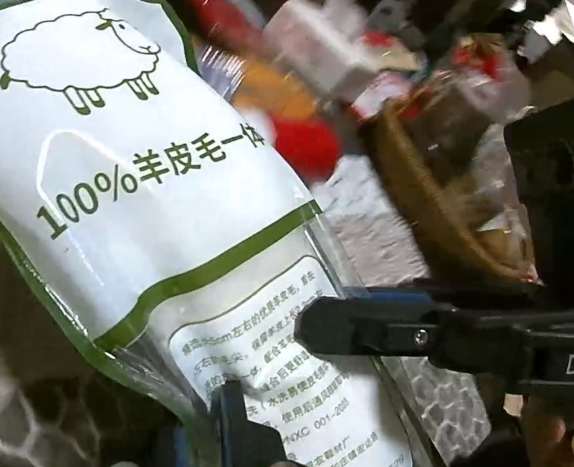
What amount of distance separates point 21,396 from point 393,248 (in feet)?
1.43

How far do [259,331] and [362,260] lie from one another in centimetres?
33.3

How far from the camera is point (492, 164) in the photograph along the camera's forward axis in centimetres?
51.6

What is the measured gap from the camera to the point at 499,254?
58.2 cm

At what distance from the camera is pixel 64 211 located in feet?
0.35

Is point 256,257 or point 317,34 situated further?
point 317,34

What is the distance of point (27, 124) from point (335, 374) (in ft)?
0.45

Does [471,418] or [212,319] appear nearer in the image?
[212,319]

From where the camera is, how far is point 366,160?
59.1cm

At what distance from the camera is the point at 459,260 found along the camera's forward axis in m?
0.52

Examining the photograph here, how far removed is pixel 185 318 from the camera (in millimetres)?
115

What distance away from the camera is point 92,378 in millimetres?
210

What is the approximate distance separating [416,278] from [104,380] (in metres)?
0.40

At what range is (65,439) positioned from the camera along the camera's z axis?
17.9 centimetres

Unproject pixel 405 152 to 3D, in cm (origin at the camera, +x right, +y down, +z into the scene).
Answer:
(16.0, -11.0, 51.6)

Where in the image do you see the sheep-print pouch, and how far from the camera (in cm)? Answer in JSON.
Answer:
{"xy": [146, 195], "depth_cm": 11.6}

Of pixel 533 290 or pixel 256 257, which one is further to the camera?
pixel 533 290

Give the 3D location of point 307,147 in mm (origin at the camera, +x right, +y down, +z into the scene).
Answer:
(21, -83, 385)
